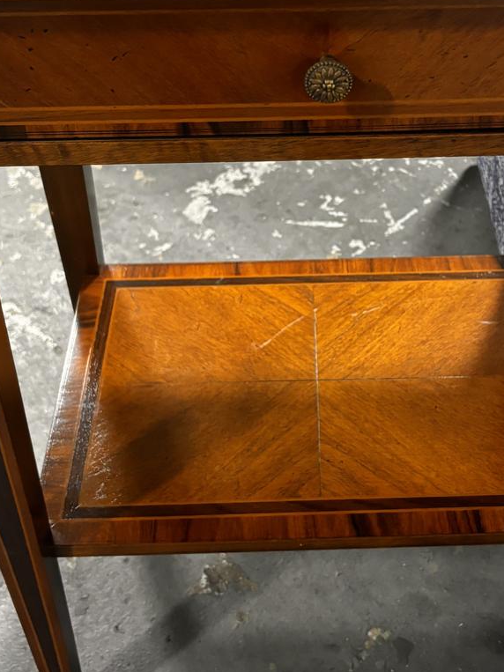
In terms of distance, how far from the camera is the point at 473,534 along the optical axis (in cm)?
90

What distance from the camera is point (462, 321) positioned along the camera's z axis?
44.5 inches

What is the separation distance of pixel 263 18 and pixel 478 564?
76cm

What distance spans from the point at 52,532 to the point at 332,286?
16.8 inches

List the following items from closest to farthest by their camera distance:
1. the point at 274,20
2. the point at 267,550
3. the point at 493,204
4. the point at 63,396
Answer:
the point at 274,20 < the point at 267,550 < the point at 63,396 < the point at 493,204

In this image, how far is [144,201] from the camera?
1.65m

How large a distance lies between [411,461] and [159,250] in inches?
27.3

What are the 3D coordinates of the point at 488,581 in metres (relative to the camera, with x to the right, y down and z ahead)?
(0.25, 0.26, 1.14)

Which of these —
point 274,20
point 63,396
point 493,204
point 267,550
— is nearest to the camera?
point 274,20

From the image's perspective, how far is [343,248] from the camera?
1517mm

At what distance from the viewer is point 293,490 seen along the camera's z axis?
0.95 m

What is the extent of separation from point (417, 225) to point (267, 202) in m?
0.24

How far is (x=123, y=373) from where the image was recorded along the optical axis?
3.60 ft

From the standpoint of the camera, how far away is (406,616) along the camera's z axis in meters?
1.12

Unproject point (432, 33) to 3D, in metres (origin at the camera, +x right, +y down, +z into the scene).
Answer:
(0.10, -0.17, 0.58)

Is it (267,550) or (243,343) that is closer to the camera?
(267,550)

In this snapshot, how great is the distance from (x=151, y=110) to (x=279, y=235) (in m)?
0.95

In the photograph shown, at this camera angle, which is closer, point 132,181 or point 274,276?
point 274,276

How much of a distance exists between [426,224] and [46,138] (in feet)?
3.28

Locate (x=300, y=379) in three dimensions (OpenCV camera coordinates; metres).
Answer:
(0.05, 0.04, 1.07)

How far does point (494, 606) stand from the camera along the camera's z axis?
3.67 ft

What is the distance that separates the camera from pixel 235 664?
109 centimetres

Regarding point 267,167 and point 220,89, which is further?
point 267,167
